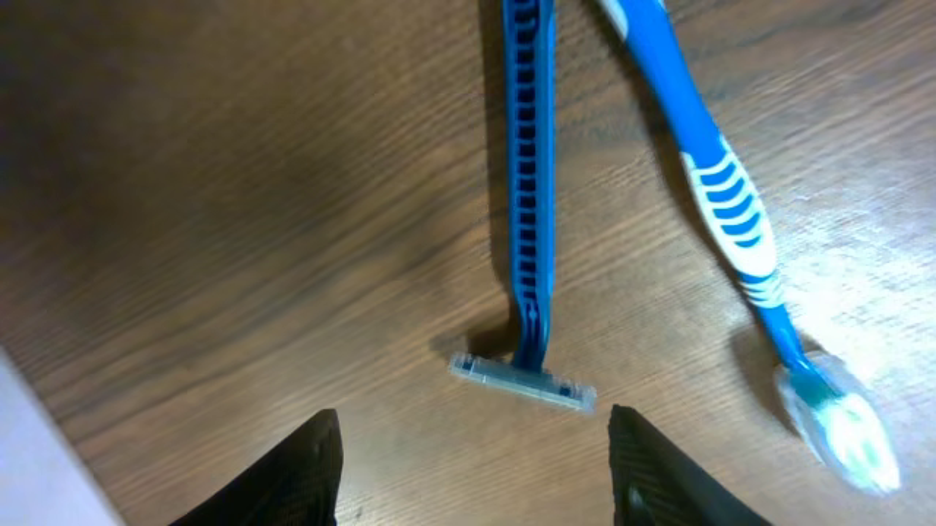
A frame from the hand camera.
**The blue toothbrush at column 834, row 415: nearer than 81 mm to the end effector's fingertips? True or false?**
False

